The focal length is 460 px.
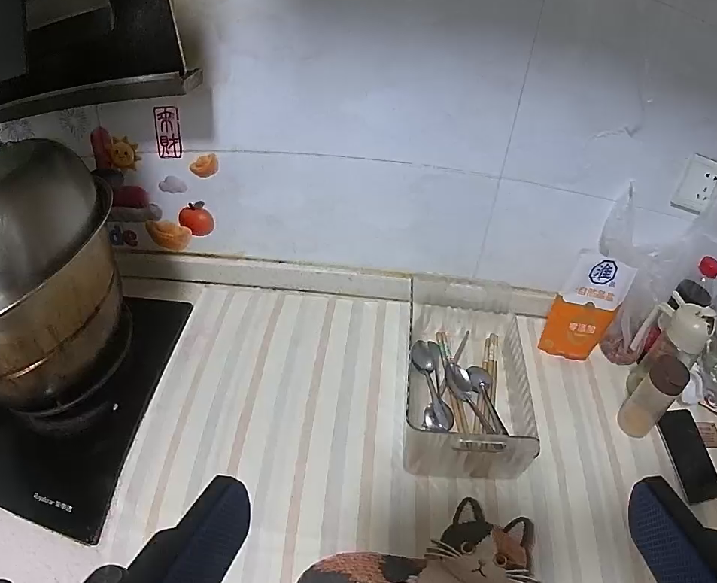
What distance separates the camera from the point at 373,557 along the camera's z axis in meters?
0.433

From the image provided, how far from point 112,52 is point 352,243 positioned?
0.446 metres

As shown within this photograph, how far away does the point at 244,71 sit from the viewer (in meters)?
0.539

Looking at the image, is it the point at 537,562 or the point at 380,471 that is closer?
the point at 537,562

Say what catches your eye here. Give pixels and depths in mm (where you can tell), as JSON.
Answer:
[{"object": "striped counter mat", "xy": [298, 391], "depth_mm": 603}, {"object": "phone", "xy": [691, 455], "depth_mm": 508}, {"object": "clear plastic tray", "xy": [471, 459]}, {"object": "orange salt pack", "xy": [584, 315], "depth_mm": 615}, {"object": "steel pot", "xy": [16, 300]}]

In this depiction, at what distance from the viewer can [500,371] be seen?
638 mm

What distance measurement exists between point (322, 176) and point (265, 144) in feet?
0.302

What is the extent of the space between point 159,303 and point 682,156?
82.2 centimetres

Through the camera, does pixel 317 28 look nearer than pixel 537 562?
No

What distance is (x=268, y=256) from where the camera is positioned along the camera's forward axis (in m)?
0.734

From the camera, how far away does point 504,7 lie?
1.462ft

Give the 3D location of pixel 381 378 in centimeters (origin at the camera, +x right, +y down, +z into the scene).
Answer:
(3.0, 11.9, 62.4)

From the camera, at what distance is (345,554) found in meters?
0.436

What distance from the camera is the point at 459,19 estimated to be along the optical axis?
0.466 m

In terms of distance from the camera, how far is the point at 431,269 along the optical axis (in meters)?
0.714

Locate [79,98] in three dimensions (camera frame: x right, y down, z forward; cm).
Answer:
(-36.8, -25.5, 48.2)

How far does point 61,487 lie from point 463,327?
62.6cm
